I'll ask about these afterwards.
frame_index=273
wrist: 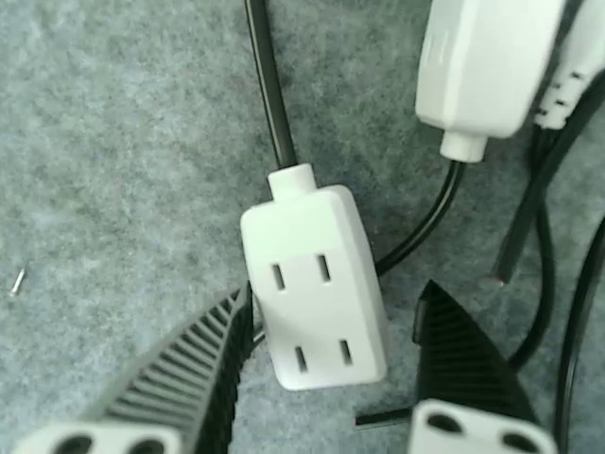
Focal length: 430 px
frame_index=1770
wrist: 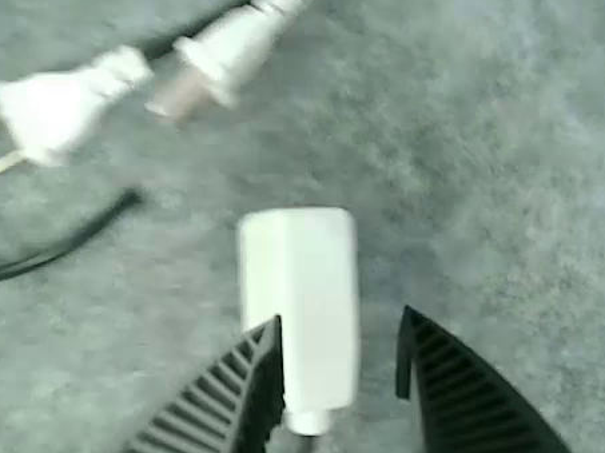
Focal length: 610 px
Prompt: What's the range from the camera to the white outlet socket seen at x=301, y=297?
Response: 14.8 cm.

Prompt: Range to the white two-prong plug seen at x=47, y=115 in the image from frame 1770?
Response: 15.2 cm.

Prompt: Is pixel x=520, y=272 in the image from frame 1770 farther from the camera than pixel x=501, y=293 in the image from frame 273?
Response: Yes.

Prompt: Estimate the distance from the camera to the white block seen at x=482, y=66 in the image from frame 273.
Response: 8.3 cm.

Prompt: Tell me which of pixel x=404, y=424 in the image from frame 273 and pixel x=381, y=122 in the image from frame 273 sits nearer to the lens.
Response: Pixel x=381, y=122 in the image from frame 273.

